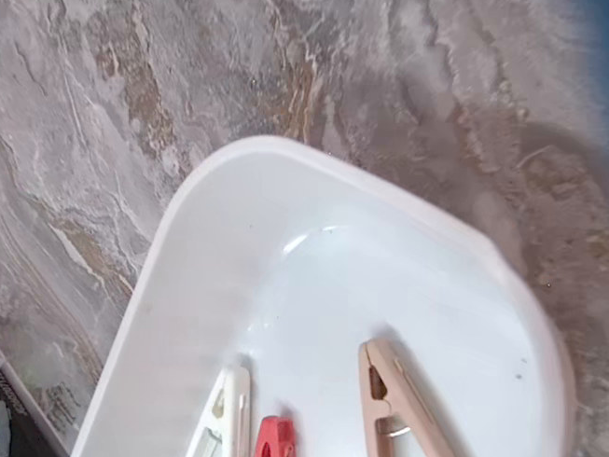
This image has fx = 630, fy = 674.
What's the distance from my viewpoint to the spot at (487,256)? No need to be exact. Approximately 7 in
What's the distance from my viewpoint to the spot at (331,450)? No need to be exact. Approximately 10 in
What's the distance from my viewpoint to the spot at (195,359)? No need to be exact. Approximately 11 in
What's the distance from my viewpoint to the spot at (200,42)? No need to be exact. Approximately 14 in
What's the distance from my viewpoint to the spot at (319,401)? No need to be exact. Approximately 10 in
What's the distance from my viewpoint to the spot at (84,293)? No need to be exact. Approximately 15 in
